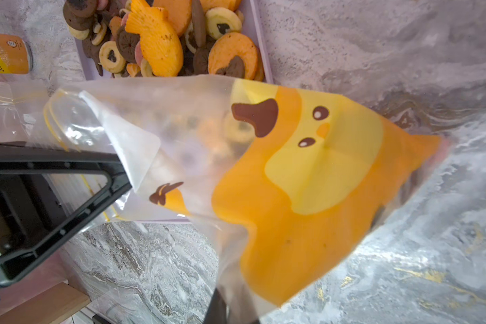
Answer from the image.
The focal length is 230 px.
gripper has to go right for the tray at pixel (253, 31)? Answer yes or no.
Yes.
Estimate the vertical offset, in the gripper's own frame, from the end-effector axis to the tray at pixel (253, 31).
97 mm up.
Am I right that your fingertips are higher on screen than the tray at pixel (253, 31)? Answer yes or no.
No.
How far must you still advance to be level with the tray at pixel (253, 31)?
140 mm.
